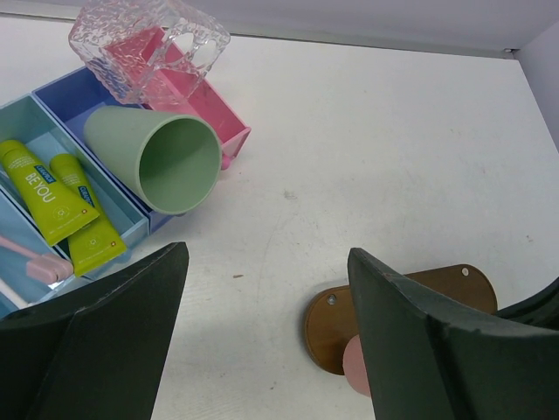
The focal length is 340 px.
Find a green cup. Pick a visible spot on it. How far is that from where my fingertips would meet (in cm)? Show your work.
Where the fingertips would meet: at (266, 253), depth ≈ 14.9 cm
Green cup: at (163, 155), depth ≈ 34.3 cm
Ahead = object depth − fingertip depth = 34.3 − 14.9 = 19.4 cm
Right of the fingertips ≈ -10.9 cm
Down from the fingertips ≈ -7.6 cm
Distance = √(ahead² + right² + down²) = √(19.4² + (-10.9)² + (-7.6)²) = 23.5 cm
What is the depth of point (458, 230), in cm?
54.9
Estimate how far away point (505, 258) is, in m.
0.565
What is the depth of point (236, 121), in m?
0.397
